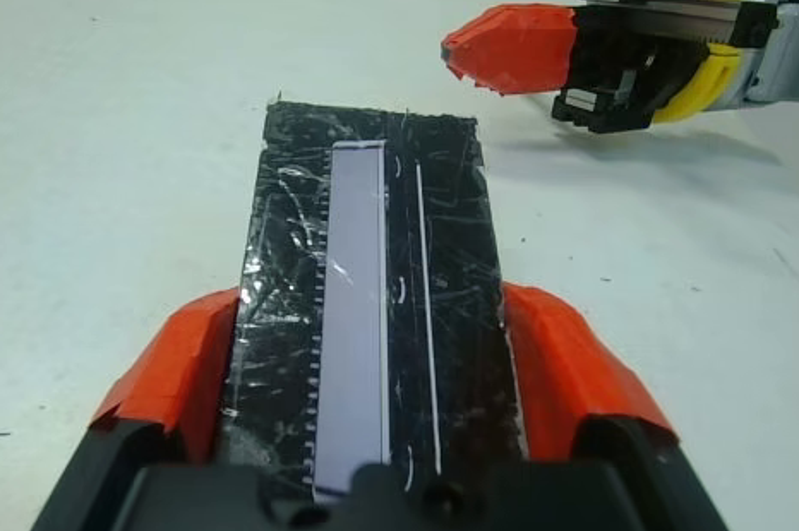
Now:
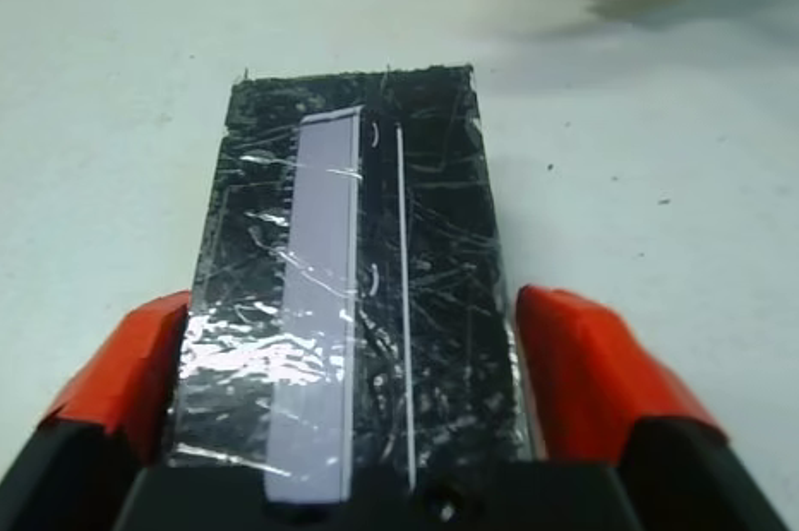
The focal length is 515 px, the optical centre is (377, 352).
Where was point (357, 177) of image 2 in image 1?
[384, 201]
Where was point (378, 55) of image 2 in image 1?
hidden
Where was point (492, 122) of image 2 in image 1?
hidden
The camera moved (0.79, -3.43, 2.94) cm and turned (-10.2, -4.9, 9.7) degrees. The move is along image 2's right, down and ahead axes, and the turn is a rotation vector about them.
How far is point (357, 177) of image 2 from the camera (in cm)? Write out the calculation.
Match in image 1: (384, 201)
Lens distortion: small
With the camera's turn undone = (384, 201) rotated by (10.2, 4.9, -9.7) degrees = (395, 92)
Disparity in y = 92 - 177 = -85 px
Pixels from centre = 92 - 352 = -260 px
Depth = (focal length × move down - pixels from centre × move ahead) / disparity = (515 × (-3.43) - (-260) × 2.94) / (-85) = (-1766.45 - (-764.4)) / (-85) = -1002.05 / (-85) = 11.8 cm
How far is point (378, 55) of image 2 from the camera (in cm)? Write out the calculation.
Match in image 1: hidden, so can't triangulate
Depth ≈ 18.3 cm
